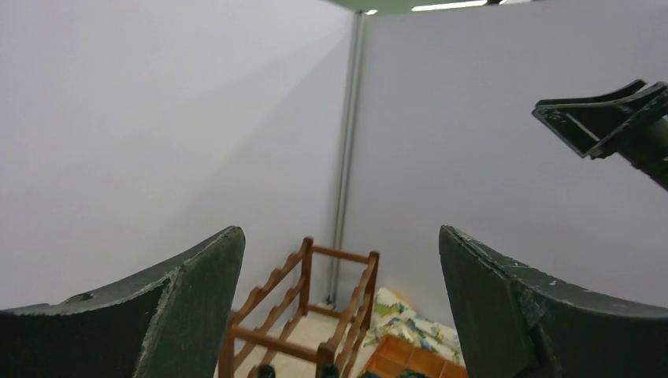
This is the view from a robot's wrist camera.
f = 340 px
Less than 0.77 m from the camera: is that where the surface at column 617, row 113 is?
Yes.
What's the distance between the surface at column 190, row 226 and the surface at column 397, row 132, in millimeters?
625 mm.
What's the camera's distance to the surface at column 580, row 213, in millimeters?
791 mm.
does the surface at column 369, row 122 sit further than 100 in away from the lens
No.
